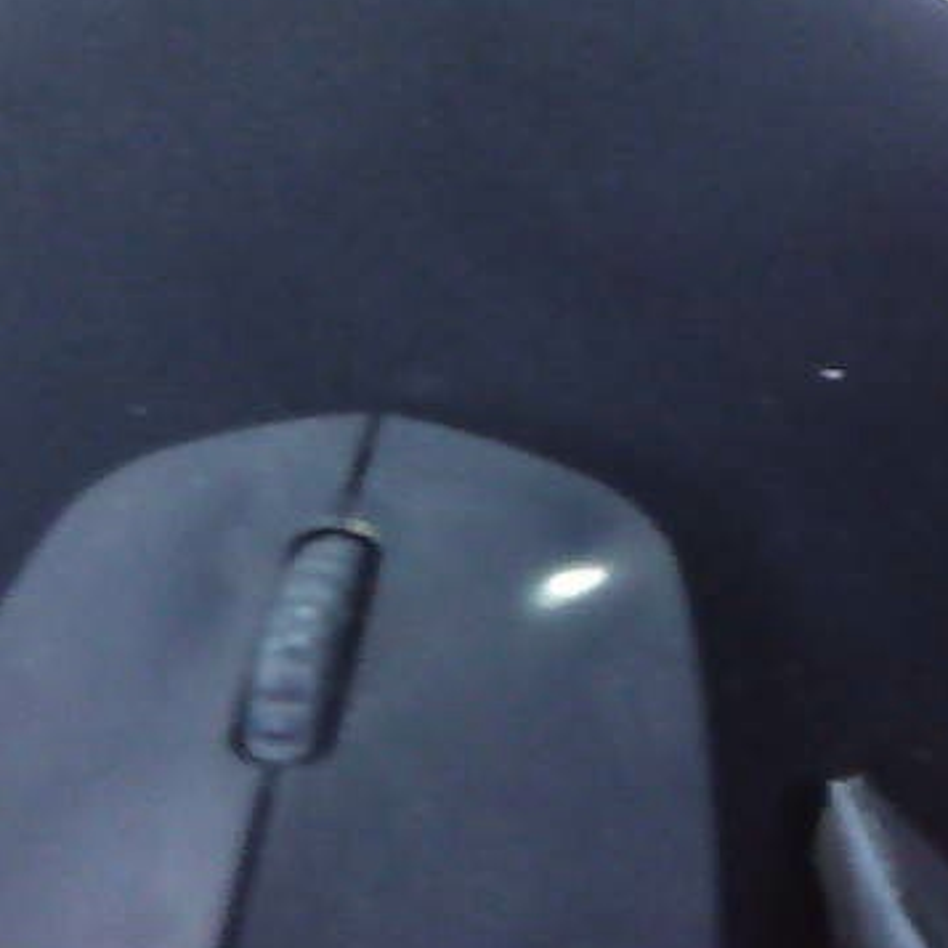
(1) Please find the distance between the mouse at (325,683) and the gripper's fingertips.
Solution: 0.4 inches.
